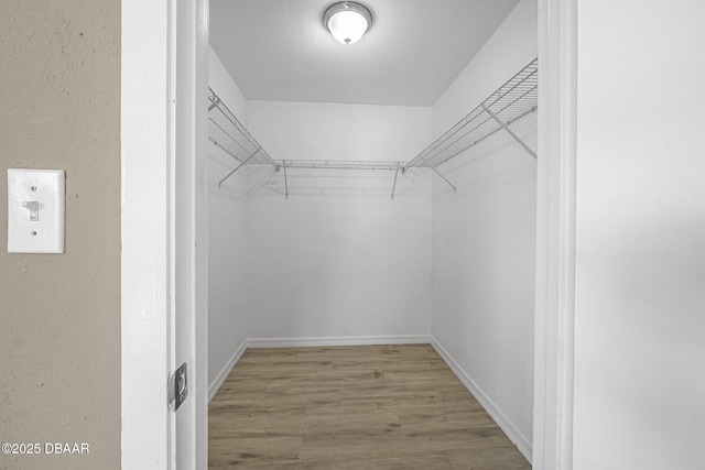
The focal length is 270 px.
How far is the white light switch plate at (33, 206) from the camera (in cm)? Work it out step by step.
Opposite edges: (36, 169), (36, 254)
Physical span ≈ 12.1 cm
Span in pixels = 254 - 169 = 85 px
Depth = focal length · physical span / span in pixels = 270 · 12.1 / 85 = 38.4 cm
